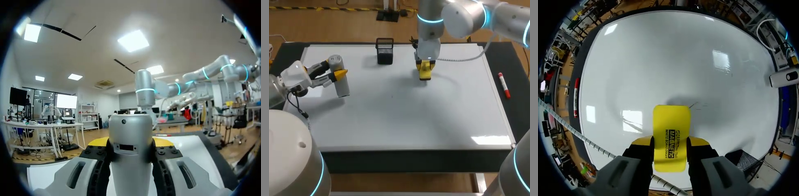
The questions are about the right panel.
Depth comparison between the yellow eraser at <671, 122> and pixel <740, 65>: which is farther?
pixel <740, 65>
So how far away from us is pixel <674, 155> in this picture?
about 9.2 centimeters
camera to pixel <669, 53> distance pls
about 16.5 centimeters
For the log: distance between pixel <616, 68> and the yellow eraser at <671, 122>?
about 17.5 centimeters
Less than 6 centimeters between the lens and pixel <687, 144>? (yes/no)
no
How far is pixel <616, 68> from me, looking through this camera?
about 16.4 centimeters
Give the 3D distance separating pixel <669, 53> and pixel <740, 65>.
about 19.6 centimeters
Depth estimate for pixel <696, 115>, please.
about 16.0 centimeters
